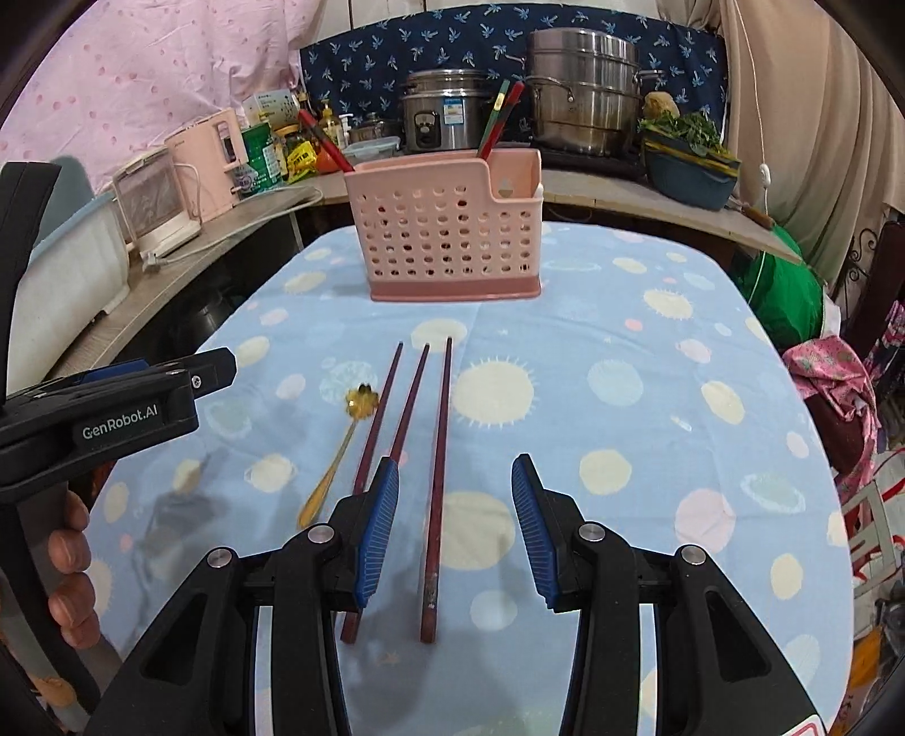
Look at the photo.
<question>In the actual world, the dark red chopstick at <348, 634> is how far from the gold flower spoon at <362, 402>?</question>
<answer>about 16.6 cm</answer>
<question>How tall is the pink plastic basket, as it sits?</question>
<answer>about 14.3 cm</answer>
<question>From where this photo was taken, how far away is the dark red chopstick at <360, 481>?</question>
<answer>about 21.7 cm</answer>
